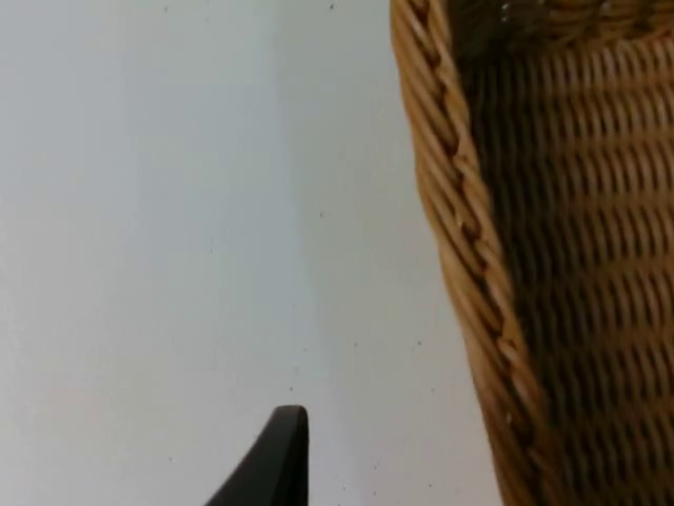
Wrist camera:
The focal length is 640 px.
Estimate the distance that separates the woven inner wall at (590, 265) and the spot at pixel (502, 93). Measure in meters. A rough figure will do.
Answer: Approx. 0.07 m.
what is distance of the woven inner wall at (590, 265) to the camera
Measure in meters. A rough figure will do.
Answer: Approx. 0.24 m.
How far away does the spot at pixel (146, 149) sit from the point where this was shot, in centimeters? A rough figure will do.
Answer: Approx. 24 cm.
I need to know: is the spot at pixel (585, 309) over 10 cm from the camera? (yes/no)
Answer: Yes.
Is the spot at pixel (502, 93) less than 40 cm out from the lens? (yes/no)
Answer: Yes.
